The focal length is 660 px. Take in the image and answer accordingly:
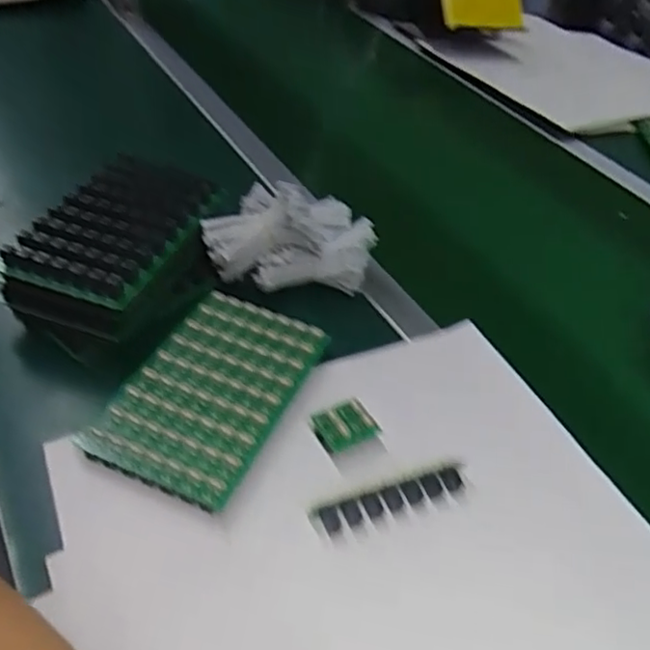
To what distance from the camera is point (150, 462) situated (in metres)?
0.456

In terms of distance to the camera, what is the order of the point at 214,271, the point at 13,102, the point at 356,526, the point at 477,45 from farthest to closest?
the point at 13,102
the point at 477,45
the point at 214,271
the point at 356,526

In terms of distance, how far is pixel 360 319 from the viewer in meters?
0.621

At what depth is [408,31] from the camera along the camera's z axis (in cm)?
118.8

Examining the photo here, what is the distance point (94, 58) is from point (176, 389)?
100.2 cm

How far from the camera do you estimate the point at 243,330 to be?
22.06 inches

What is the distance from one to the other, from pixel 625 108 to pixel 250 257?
36.89 inches

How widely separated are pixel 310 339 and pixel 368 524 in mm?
168

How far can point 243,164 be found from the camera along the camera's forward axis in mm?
829

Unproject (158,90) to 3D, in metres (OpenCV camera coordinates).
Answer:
(-0.248, -0.351, 0.987)

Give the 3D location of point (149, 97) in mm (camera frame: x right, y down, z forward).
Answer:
(-272, -353, 1027)

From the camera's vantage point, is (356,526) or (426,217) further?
(426,217)

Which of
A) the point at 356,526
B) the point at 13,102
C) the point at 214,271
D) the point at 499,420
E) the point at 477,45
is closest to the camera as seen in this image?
the point at 356,526

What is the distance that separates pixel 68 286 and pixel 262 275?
0.548 ft

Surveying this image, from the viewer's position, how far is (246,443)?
0.475m

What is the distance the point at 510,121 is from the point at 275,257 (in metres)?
0.603

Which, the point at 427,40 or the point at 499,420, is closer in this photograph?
the point at 499,420

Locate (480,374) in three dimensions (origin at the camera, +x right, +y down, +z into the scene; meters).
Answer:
(0.131, 0.042, 0.556)

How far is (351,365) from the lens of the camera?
0.569m

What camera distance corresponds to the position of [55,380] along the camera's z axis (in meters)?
0.560

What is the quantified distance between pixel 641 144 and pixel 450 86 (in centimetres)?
33.5

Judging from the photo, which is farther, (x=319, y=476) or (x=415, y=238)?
(x=415, y=238)

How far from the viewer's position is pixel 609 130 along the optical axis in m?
0.999
